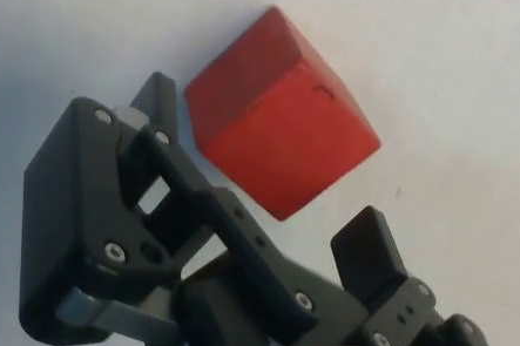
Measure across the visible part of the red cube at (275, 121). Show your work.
Physical size ≈ 6.7 cm
Edge pixels: (219, 56), (331, 185)
Size in pixels = √((331 − 219)² + (185 − 56)²) = 171 px
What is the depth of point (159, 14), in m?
0.273
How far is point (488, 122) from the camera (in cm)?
31.7
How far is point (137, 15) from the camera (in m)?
0.273
